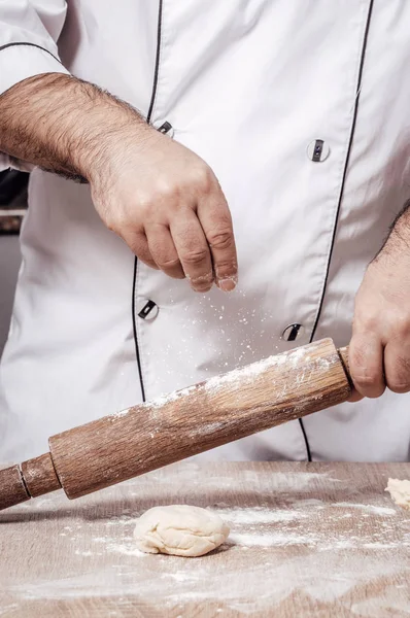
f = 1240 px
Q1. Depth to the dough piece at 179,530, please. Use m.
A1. 0.970 m

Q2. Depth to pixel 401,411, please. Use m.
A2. 1.258 m

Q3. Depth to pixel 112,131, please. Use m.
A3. 1.046 m

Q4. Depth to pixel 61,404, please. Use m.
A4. 1.234 m

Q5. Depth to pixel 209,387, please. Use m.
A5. 1.009 m

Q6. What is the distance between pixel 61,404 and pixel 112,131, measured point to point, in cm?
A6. 31.4 cm

